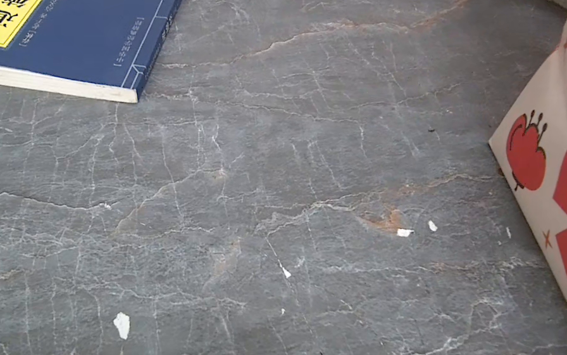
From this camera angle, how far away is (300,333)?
169mm

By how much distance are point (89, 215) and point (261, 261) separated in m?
0.083

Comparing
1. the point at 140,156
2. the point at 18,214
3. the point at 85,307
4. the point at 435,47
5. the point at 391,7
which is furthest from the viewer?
the point at 391,7

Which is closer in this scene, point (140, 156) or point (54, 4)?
point (140, 156)

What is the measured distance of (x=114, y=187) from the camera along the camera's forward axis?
199 mm

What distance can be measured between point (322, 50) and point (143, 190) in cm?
14.8

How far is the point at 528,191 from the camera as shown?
0.692 feet

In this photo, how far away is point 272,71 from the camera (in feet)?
0.878

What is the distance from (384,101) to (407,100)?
0.014 meters

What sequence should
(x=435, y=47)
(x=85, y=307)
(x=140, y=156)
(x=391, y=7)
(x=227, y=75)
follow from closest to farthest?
1. (x=85, y=307)
2. (x=140, y=156)
3. (x=227, y=75)
4. (x=435, y=47)
5. (x=391, y=7)

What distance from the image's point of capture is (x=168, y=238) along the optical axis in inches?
7.32

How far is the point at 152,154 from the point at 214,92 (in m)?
0.057

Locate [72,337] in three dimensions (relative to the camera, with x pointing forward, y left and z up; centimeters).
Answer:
(15.1, 8.3, -5.9)

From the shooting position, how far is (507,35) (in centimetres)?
31.6

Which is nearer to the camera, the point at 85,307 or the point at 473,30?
the point at 85,307

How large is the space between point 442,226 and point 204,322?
0.389 feet

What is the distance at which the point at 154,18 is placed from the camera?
27.4cm

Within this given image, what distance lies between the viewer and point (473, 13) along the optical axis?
329 millimetres

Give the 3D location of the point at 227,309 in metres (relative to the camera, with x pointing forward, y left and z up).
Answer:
(0.170, 0.024, -0.051)

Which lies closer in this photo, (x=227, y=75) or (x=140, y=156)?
(x=140, y=156)

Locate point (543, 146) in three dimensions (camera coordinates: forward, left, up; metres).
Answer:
(0.200, -0.104, 0.011)

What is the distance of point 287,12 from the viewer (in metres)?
0.309

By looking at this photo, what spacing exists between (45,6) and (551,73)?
0.912ft
